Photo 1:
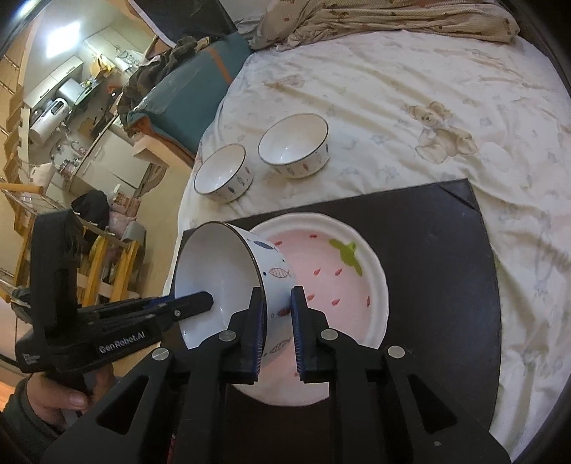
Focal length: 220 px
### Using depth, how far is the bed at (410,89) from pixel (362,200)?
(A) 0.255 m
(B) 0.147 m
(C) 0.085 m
A

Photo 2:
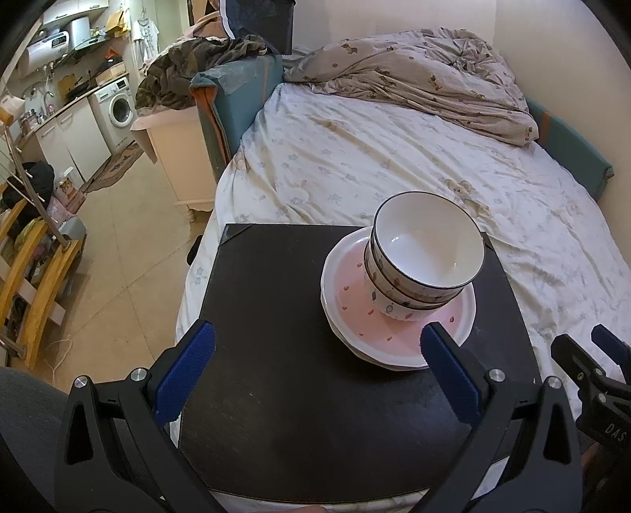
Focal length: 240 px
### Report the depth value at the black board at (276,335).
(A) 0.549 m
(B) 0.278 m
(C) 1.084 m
B

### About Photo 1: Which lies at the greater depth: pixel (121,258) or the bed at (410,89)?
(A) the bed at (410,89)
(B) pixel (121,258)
B

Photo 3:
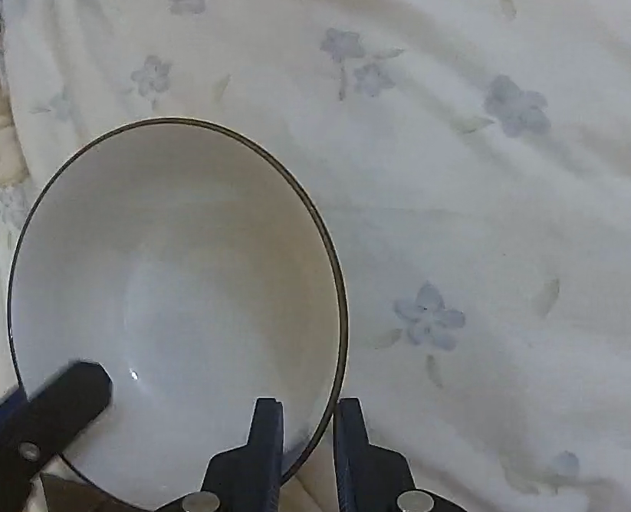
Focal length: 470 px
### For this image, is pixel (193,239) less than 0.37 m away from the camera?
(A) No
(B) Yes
B

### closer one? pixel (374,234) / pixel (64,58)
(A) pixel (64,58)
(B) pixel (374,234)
B

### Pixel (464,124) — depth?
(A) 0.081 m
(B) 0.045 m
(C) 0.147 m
C

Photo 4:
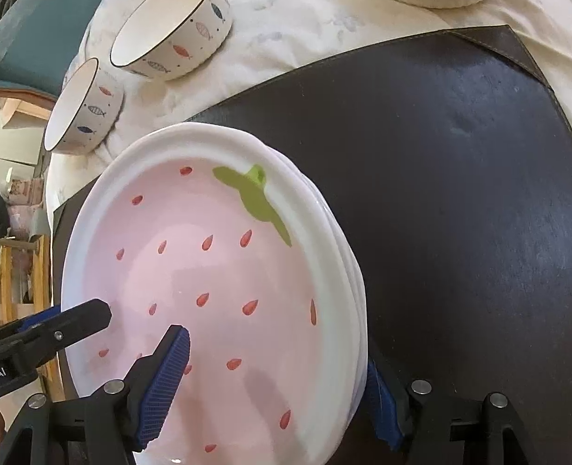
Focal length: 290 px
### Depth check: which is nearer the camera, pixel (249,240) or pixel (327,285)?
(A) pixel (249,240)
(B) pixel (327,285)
B

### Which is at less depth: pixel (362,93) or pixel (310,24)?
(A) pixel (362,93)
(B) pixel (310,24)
A

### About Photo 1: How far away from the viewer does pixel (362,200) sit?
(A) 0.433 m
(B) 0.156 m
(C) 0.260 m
C

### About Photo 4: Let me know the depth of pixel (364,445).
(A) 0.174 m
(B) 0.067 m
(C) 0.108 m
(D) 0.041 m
C

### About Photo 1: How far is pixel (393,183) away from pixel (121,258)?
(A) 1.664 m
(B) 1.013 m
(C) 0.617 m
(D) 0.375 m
A

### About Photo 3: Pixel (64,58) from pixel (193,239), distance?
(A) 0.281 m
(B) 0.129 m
B

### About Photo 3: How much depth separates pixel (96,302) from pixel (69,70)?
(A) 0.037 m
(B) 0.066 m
A

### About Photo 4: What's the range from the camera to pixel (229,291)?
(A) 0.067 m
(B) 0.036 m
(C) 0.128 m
C

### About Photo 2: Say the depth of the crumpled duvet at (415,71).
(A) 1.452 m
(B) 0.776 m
B

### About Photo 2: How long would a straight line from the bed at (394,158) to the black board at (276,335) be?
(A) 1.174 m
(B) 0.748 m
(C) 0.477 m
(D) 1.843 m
C

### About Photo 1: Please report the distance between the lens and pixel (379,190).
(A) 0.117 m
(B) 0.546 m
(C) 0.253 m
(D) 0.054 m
C

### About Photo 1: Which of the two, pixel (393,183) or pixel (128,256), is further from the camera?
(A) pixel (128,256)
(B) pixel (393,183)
A

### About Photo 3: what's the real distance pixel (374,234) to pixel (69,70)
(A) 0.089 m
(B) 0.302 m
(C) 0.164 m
C

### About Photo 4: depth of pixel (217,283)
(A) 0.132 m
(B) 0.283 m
A

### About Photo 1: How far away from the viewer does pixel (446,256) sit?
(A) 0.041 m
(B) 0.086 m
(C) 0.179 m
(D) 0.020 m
C

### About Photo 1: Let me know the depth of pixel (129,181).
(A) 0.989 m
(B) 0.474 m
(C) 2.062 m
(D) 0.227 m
C

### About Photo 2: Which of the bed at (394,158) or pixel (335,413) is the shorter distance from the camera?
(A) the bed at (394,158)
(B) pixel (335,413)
B

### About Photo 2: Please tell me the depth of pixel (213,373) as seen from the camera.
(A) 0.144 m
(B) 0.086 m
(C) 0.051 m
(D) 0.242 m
D

